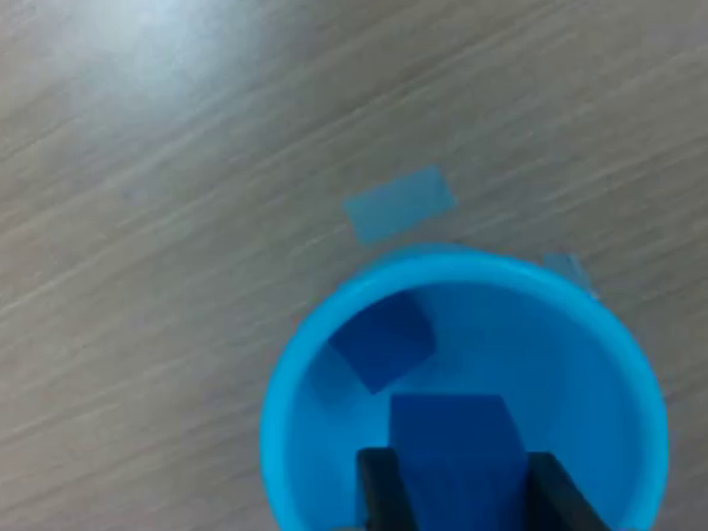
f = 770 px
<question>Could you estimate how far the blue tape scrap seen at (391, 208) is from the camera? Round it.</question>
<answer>26 centimetres</answer>
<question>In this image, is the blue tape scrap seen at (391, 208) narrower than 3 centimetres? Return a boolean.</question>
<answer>true</answer>
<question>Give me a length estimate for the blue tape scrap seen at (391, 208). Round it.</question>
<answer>3 centimetres</answer>
